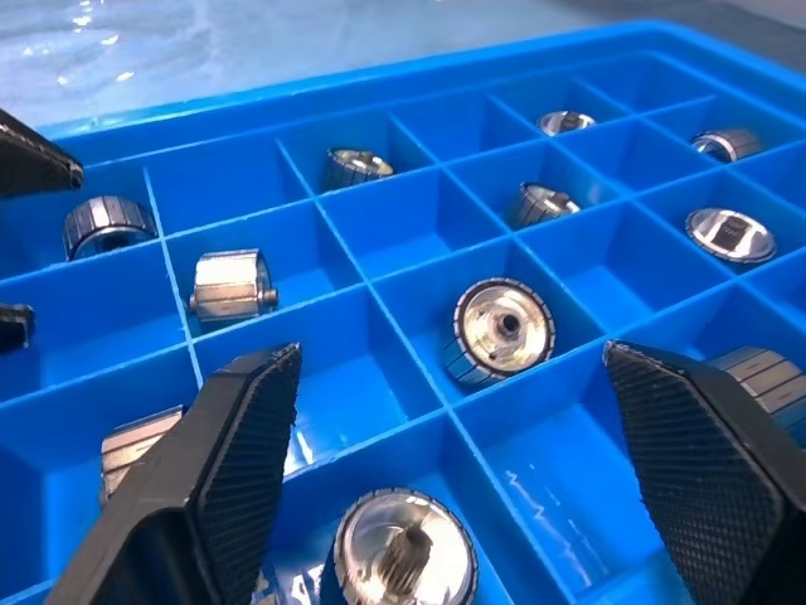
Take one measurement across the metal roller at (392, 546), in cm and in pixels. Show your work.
Physical size: about 3.1 cm
Endpoints: (333, 546), (472, 546)
Size in pixels = 472 - 333 = 139 px
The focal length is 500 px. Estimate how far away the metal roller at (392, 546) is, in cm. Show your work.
Distance = focal length * physical size / size in pixels = 500 * 3.1 / 139 = 11.2 cm
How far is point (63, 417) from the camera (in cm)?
13.1
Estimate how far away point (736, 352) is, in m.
0.151
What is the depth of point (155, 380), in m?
0.136
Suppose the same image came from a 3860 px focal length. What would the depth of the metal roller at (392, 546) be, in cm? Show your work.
Distance = focal length * physical size / size in pixels = 3860 * 3.1 / 139 = 86.1 cm
